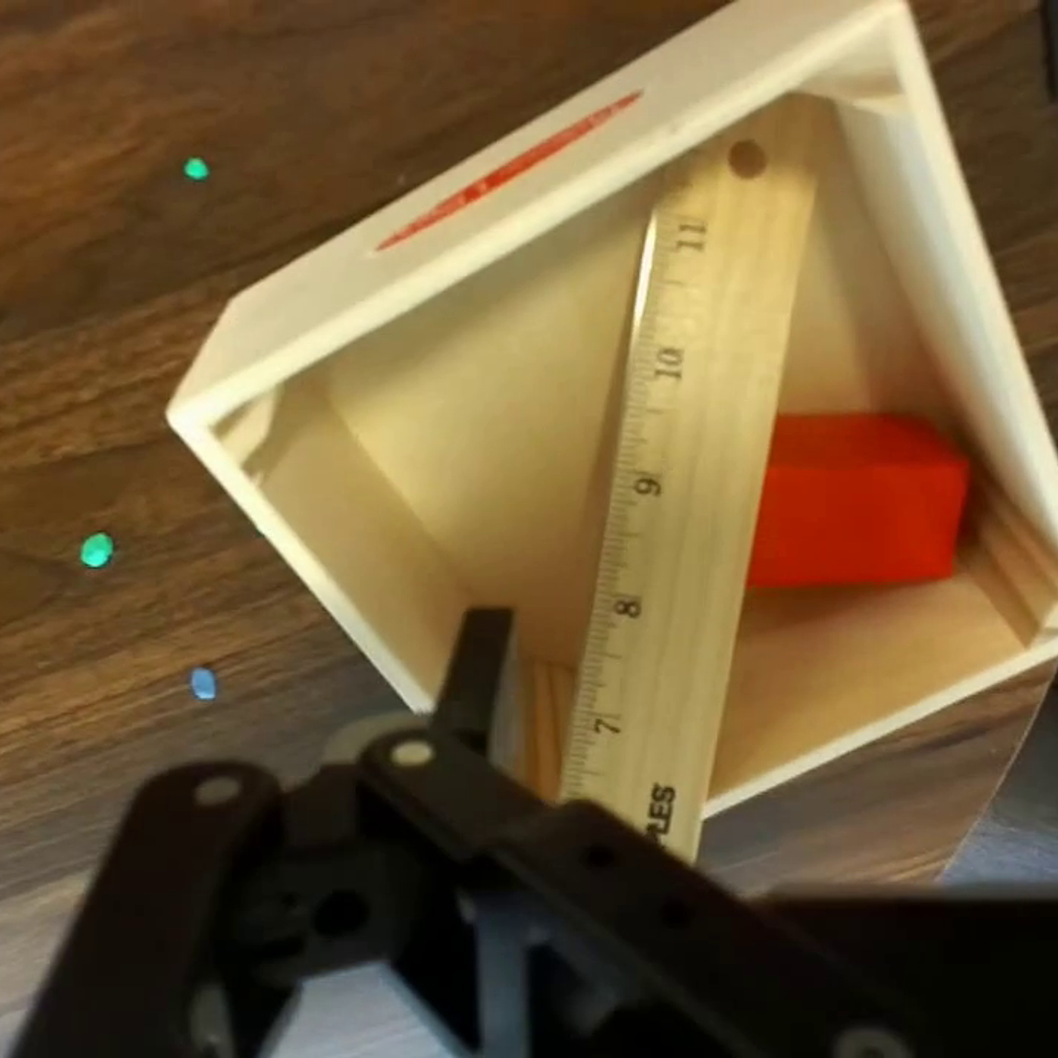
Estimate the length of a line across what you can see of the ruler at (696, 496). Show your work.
True span: about 3.0 cm
Edge pixels: (612, 481), (759, 508)
Apparent span = sqrt((759 - 612)^2 + (508 - 481)^2) = 149 px
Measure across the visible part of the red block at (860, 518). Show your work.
True span: about 3.9 cm
Edge pixels: (860, 413), (860, 584)
Apparent span = 584 - 413 = 171 px
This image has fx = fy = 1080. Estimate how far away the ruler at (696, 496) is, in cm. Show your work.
Depth = focal length * true span / apparent span = 1080 * 3.0 / 149 = 21.7 cm
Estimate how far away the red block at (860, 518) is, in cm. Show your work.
Depth = focal length * true span / apparent span = 1080 * 3.9 / 171 = 24.6 cm
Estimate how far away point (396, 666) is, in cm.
20.7
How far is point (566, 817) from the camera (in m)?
0.096
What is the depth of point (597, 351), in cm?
24.1
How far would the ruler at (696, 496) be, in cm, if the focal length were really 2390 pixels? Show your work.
Depth = focal length * true span / apparent span = 2390 * 3.0 / 149 = 48.1 cm
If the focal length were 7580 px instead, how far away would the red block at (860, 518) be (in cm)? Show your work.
Depth = focal length * true span / apparent span = 7580 * 3.9 / 171 = 172.9 cm
